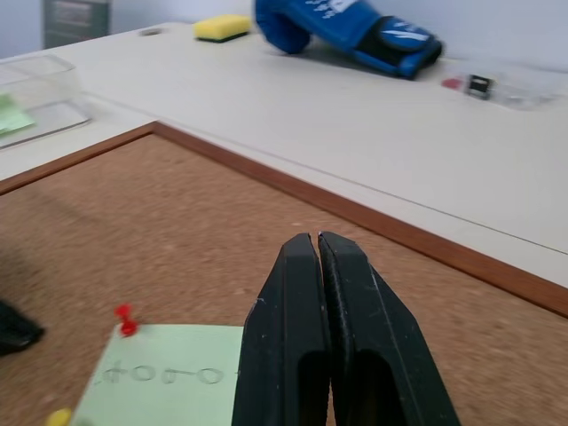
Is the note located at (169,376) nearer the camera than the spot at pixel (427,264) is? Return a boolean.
True
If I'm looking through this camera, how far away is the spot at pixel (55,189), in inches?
~10.0 in.
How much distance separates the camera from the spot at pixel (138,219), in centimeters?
~22.2 cm.
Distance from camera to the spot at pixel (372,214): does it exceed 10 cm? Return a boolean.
True
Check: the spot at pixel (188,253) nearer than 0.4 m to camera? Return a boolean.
True
